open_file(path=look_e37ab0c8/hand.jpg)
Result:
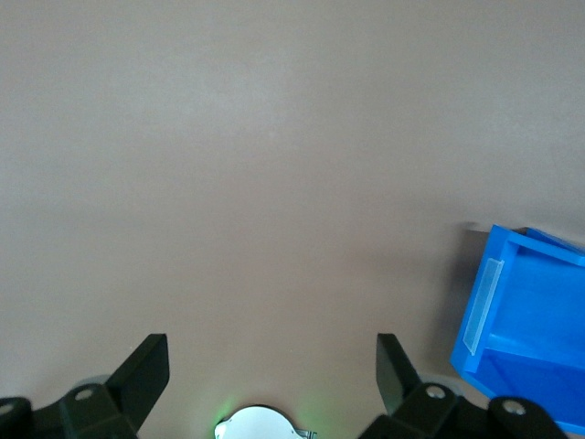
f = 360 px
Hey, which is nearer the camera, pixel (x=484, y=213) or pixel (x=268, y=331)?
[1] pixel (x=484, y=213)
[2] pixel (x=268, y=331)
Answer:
[1] pixel (x=484, y=213)
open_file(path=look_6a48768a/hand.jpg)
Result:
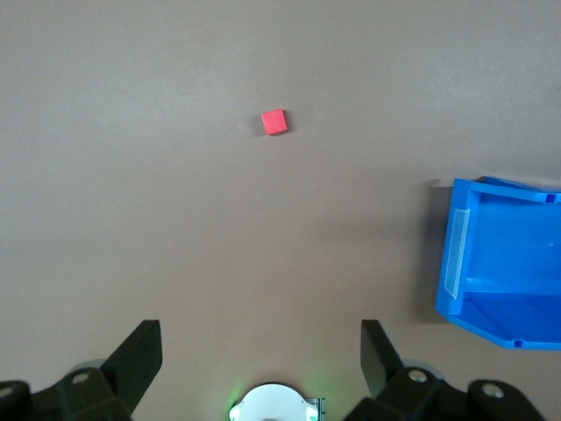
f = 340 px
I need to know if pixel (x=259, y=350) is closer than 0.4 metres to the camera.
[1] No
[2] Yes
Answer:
[1] No
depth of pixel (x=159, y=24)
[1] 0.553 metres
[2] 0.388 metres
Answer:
[1] 0.553 metres
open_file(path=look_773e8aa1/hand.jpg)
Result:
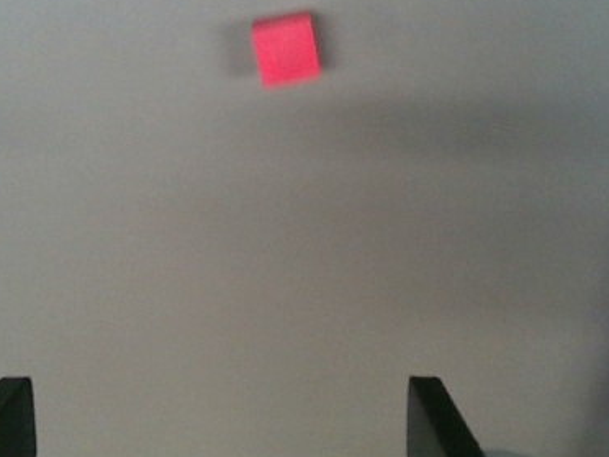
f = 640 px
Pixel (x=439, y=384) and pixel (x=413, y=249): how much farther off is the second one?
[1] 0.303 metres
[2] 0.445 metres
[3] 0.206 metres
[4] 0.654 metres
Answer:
[1] 0.303 metres
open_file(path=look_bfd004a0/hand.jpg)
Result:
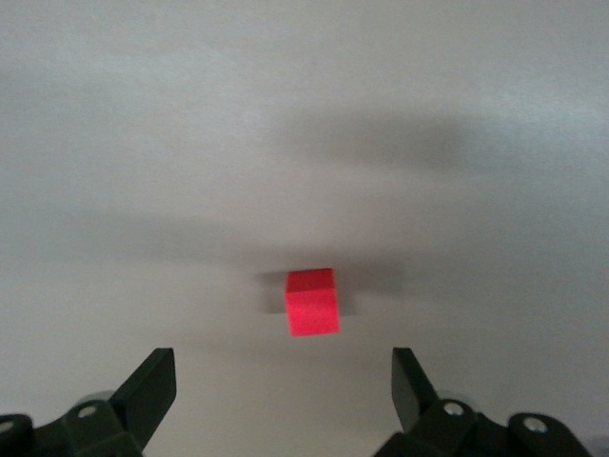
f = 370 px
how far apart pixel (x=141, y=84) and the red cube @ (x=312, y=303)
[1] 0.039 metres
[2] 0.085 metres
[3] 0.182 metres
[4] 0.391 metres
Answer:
[3] 0.182 metres
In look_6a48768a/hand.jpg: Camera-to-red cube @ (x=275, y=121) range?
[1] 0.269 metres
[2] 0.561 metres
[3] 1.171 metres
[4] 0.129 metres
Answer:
[2] 0.561 metres
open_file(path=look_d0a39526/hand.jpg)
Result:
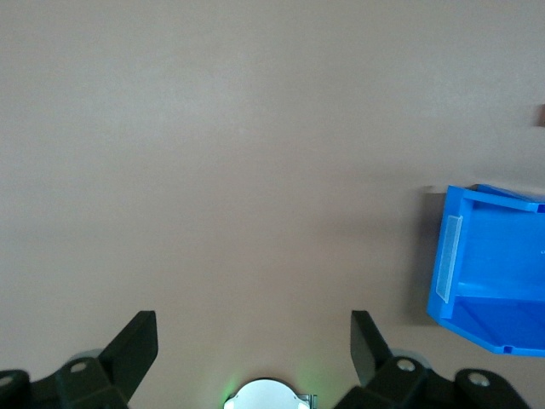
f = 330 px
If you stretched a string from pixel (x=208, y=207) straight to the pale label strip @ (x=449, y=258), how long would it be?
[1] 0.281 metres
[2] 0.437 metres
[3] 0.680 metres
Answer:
[2] 0.437 metres
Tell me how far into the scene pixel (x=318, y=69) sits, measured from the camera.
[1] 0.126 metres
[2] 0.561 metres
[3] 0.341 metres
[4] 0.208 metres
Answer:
[2] 0.561 metres
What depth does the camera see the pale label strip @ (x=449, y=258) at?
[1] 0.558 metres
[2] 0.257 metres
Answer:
[1] 0.558 metres
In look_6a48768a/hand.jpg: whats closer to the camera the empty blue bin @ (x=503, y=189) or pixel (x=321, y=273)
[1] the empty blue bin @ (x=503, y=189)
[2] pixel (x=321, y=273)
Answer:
[1] the empty blue bin @ (x=503, y=189)
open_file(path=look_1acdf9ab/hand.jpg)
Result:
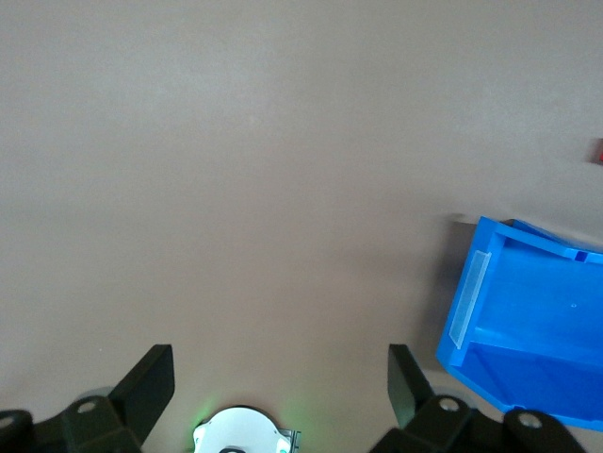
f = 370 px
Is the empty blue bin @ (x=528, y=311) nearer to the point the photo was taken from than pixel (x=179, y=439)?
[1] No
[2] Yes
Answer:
[2] Yes
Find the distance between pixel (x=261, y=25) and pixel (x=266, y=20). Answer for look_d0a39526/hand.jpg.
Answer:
0.012 metres
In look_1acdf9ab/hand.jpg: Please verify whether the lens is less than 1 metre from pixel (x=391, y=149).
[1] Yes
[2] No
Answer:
[1] Yes
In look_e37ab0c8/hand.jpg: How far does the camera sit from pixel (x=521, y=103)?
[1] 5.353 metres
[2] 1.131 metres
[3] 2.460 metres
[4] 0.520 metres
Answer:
[4] 0.520 metres
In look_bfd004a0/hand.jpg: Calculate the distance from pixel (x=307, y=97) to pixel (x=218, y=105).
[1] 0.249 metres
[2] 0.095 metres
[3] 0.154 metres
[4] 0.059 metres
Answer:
[4] 0.059 metres
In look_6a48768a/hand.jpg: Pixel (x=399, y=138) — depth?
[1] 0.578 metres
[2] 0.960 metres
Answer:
[1] 0.578 metres
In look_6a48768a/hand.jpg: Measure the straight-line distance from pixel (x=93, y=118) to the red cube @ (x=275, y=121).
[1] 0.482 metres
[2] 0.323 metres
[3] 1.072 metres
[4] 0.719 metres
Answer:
[2] 0.323 metres
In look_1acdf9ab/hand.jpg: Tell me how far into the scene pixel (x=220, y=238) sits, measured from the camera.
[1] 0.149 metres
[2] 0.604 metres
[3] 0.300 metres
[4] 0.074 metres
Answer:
[2] 0.604 metres
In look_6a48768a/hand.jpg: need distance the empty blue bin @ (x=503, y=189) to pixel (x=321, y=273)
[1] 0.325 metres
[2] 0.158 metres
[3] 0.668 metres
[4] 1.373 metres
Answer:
[1] 0.325 metres
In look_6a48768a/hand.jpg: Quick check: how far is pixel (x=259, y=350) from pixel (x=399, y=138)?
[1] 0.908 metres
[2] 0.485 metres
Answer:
[2] 0.485 metres
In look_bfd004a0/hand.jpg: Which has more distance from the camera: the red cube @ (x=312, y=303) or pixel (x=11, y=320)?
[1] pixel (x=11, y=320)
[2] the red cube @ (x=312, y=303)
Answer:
[1] pixel (x=11, y=320)
